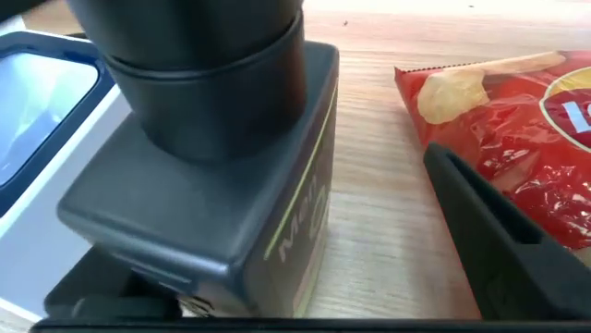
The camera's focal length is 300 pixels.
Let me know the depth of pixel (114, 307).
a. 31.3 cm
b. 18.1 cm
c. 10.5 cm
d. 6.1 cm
d.
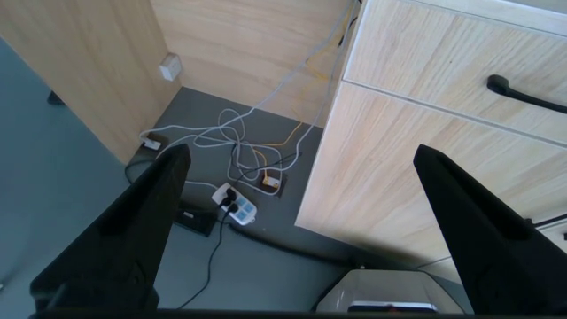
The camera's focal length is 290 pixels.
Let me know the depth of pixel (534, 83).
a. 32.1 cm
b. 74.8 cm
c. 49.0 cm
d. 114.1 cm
a.
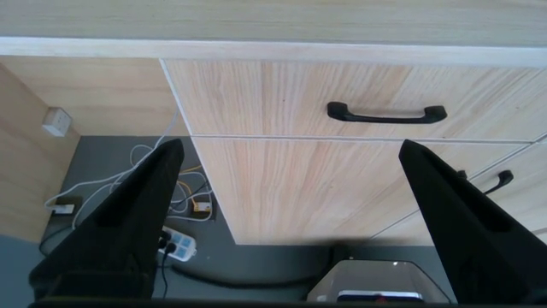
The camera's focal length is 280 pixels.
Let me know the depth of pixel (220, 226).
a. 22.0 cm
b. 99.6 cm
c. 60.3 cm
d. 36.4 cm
b.
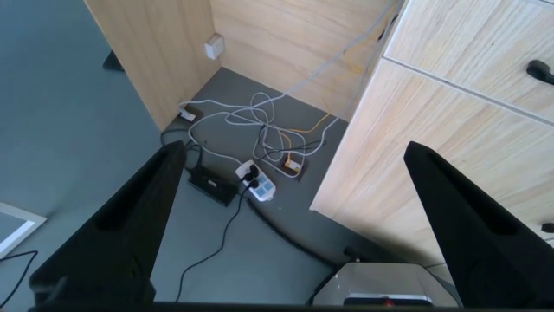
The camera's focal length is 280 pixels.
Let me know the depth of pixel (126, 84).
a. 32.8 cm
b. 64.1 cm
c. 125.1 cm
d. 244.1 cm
c.
